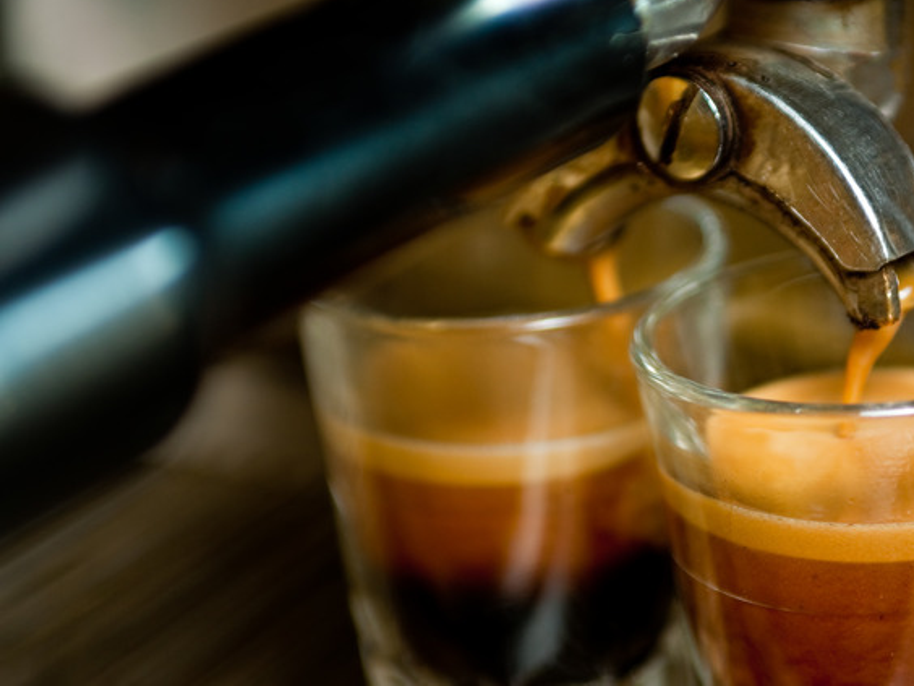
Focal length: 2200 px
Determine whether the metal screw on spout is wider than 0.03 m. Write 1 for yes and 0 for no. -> 0
